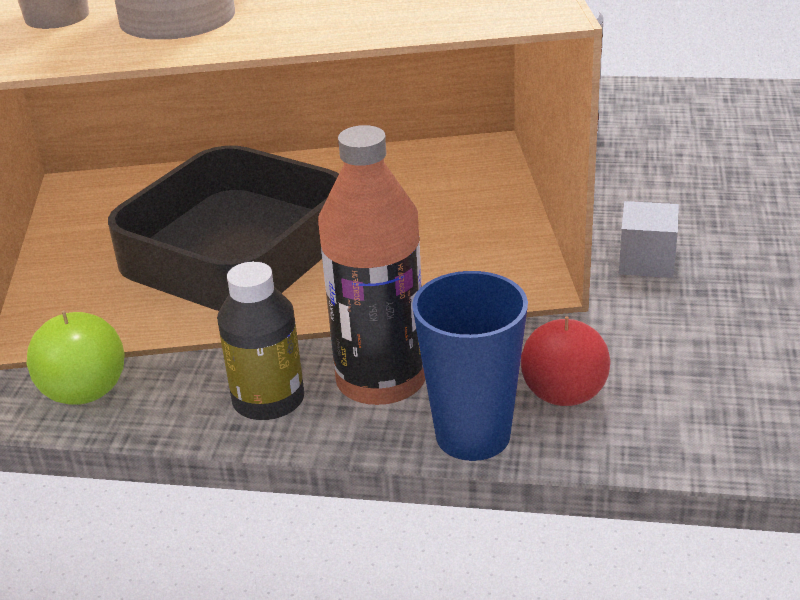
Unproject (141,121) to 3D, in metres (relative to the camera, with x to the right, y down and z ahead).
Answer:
(-0.244, -0.168, 1.109)

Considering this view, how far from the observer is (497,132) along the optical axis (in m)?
1.151

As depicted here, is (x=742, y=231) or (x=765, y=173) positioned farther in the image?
(x=765, y=173)

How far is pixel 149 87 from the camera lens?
42.94 inches

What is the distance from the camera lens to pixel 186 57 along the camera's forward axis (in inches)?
30.56

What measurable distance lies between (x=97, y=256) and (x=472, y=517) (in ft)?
2.989

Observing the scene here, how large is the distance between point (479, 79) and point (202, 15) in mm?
380

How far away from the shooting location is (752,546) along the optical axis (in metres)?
1.680

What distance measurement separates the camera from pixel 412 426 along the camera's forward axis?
81.2 centimetres

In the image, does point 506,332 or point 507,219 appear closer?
point 506,332

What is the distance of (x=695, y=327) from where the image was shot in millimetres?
886

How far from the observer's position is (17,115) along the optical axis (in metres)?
1.052

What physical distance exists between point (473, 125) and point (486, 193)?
0.381ft

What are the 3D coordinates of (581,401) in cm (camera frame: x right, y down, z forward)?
(12.4, 6.9, 80.2)

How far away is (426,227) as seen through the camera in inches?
39.91

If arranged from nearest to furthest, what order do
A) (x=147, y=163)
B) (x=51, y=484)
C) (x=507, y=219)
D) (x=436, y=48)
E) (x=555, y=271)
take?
(x=436, y=48), (x=555, y=271), (x=507, y=219), (x=147, y=163), (x=51, y=484)

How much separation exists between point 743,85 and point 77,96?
66.8 centimetres

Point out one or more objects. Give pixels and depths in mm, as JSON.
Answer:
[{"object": "tray", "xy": [222, 223], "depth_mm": 1031}, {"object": "cup", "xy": [471, 363], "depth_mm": 722}]
